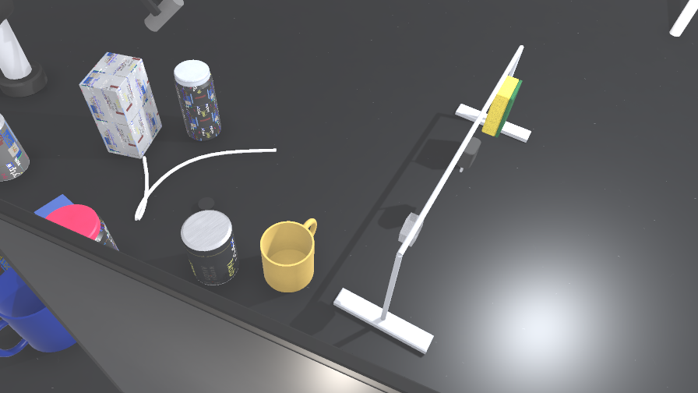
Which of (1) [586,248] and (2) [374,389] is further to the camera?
(1) [586,248]

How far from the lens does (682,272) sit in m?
0.899

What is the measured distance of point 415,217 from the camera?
72.2cm

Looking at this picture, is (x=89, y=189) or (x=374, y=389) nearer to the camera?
(x=374, y=389)

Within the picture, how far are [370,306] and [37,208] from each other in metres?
0.603

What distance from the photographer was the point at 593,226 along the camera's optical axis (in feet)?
3.115

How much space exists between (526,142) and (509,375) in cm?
50.5

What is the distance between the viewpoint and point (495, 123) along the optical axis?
93.8 cm

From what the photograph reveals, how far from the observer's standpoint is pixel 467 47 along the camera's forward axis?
1.274 m

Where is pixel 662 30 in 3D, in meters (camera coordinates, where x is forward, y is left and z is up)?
(1.380, -0.841, 0.446)

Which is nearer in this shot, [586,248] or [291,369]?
[291,369]

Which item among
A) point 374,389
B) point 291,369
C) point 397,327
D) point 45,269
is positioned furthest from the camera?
point 397,327

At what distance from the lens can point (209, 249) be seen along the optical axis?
0.744m

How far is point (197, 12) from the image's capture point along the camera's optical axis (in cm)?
129.7

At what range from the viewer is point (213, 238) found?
75.2 centimetres

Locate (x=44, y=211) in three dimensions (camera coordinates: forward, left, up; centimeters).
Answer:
(89.1, 52.6, -2.6)

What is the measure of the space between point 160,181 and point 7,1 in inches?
17.61

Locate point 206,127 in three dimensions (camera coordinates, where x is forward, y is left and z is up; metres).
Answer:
(0.990, 0.275, 0.133)

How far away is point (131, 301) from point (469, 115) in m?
0.905

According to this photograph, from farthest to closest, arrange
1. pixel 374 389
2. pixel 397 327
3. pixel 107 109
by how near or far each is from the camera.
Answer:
pixel 107 109
pixel 397 327
pixel 374 389

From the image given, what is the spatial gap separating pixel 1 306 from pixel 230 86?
622mm

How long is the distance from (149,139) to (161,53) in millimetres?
290

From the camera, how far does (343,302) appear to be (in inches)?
31.83
